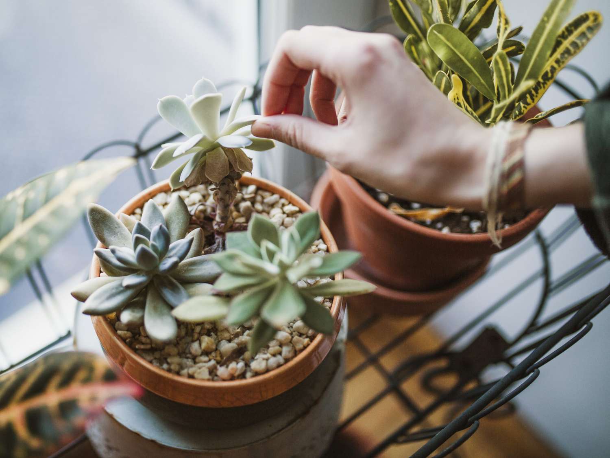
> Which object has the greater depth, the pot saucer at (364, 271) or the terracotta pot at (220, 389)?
pot saucer
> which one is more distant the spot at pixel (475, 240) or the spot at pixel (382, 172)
spot at pixel (475, 240)
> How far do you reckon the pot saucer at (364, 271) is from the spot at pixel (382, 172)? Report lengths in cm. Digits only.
17.8
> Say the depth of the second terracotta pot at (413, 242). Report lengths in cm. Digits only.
39.1
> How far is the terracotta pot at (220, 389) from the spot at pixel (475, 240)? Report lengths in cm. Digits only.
16.7
